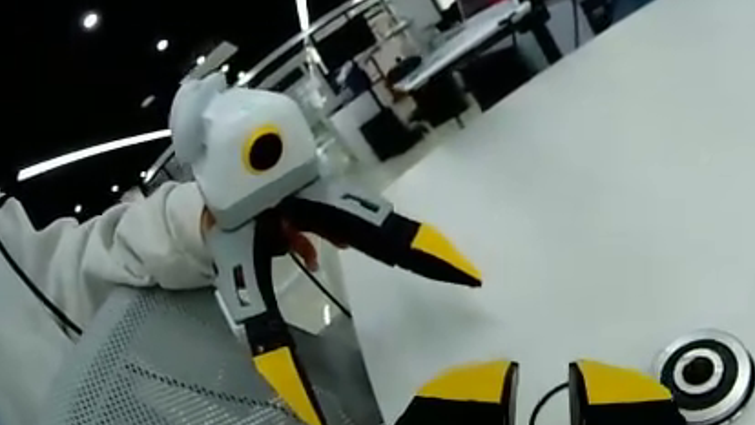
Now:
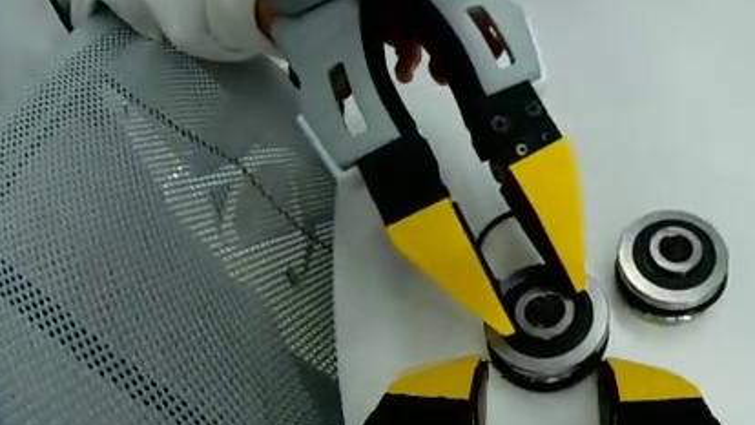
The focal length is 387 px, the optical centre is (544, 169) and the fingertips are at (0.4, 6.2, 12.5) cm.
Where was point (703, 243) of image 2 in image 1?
[719, 352]
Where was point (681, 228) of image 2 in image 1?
[695, 350]
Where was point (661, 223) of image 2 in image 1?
[675, 355]
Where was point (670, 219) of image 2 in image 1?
[682, 345]
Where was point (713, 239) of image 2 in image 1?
[726, 342]
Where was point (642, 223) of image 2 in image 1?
[660, 361]
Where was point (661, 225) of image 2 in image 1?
[676, 356]
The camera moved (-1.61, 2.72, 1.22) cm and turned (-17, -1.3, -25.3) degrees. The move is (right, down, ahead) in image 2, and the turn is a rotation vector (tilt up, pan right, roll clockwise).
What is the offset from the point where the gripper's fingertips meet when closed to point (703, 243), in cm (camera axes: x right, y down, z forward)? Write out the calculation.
Same point in image 1: (719, 352)
Lens distortion: significant, but it mostly cancels in the depth
With the camera's turn undone = (719, 352) rotated by (17, 1.3, 25.3) degrees = (647, 281)
Disparity in x = 647 - 703 = -56 px
Pixels from centre = 647 - 544 = 103 px
Depth = (focal length · move right - pixels from centre · move ahead) / disparity = (387 · (-1.61) - 103 · 1.22) / (-56) = (-623.07 - 125.66) / (-56) = -748.73 / (-56) = 13.4 cm
Right of the camera ≈ 5.9 cm
Down from the camera ≈ 2.8 cm
From the fingertips = (right, down, depth) - fingertips = (5.9, 2.8, 13.4) - (0.4, 6.2, 12.5) = (5.5, -3.4, 0.9) cm
Between the fingers? no
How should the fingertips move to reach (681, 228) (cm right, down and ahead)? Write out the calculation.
Same point in image 1: (695, 350)
Lens distortion: significant, but it mostly cancels in the depth
With the camera's turn undone = (695, 350) rotated by (17, 1.3, 25.3) degrees = (629, 271)
Disparity in x = 629 - 681 = -52 px
Pixels from centre = 629 - 544 = 85 px
Depth = (focal length · move right - pixels from centre · move ahead) / disparity = (387 · (-1.61) - 85 · 1.22) / (-52) = (-623.07 - 103.7) / (-52) = -726.77 / (-52) = 14.0 cm
Right of the camera ≈ 5.2 cm
Down from the camera ≈ 2.3 cm
From the fingertips = (right, down, depth) - fingertips = (5.2, 2.3, 14.0) - (0.4, 6.2, 12.5) = (4.8, -3.9, 1.5) cm
Between the fingers? no
